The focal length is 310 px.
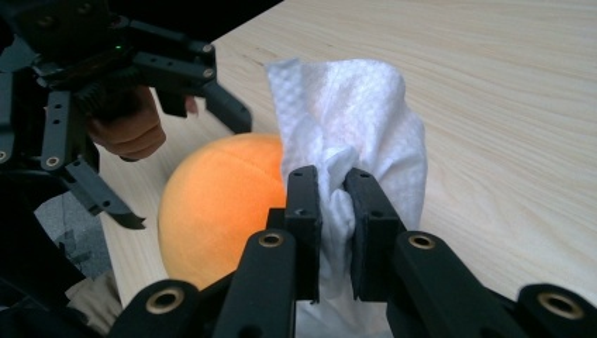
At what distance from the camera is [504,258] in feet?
0.598

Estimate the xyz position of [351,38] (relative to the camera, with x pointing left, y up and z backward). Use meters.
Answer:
(-0.072, 0.176, -0.412)

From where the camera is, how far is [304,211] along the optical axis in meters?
0.075

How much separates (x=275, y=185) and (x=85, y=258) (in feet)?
4.525

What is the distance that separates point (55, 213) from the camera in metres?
1.410

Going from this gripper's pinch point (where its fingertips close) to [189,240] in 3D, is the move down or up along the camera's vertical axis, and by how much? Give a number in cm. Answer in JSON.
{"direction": "down", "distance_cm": 1.9}

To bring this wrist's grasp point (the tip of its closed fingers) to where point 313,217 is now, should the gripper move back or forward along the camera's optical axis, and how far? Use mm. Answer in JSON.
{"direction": "back", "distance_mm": 40}

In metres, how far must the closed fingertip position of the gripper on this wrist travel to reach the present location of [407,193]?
0.034

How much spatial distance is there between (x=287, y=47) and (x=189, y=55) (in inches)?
10.82

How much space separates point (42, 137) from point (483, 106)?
0.319 metres

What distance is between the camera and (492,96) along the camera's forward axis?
27.2 centimetres

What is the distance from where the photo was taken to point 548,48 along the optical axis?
29.3 centimetres

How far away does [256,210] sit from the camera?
0.101 metres

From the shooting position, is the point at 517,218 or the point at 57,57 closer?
the point at 57,57

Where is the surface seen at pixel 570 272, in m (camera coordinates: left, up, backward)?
(-0.151, -0.057, -0.169)

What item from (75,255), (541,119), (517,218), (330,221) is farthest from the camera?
(75,255)

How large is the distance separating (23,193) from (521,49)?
0.592m

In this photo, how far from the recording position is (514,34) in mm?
322

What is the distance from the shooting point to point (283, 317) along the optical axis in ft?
0.153

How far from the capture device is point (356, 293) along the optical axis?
0.080 m

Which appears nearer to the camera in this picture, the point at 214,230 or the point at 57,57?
the point at 214,230

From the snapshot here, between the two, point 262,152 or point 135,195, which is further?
point 135,195

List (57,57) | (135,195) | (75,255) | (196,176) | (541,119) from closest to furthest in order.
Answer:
(196,176) → (57,57) → (541,119) → (135,195) → (75,255)

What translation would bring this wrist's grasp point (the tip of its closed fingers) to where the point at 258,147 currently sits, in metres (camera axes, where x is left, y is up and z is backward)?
(0.025, 0.015, -0.011)

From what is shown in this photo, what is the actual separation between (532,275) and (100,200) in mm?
231

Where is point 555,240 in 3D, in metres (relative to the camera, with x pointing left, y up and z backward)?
(-0.154, -0.043, -0.181)

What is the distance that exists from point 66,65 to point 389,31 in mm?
357
